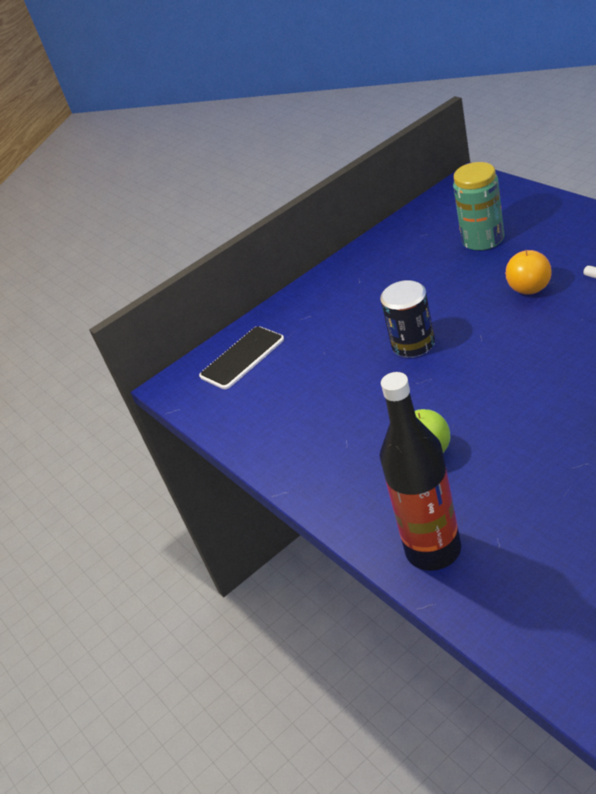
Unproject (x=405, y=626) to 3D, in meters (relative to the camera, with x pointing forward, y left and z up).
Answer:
(1.888, -0.220, -0.469)

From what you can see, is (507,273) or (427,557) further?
(507,273)

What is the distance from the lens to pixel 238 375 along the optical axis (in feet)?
5.261

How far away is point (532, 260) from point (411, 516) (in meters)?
0.607

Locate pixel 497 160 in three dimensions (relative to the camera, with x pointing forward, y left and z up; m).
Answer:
(3.188, -0.691, 0.819)

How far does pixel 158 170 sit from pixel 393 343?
2.513 meters

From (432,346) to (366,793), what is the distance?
31.76 inches

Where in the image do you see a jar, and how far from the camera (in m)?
[479, 205], 1.651 m

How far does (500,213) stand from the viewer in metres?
1.688

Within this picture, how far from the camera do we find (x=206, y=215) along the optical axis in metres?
3.401

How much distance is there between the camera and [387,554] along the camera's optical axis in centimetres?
124.5

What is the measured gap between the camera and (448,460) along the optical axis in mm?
1346

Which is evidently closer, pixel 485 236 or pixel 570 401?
pixel 570 401

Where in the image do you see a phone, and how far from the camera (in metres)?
[241,357], 1.639 metres

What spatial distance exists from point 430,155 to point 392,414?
1005 mm

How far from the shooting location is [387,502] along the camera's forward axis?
4.312 ft

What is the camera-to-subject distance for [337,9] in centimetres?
371.6

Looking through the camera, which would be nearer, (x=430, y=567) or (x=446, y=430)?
(x=430, y=567)

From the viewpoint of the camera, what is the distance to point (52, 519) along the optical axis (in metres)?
2.382
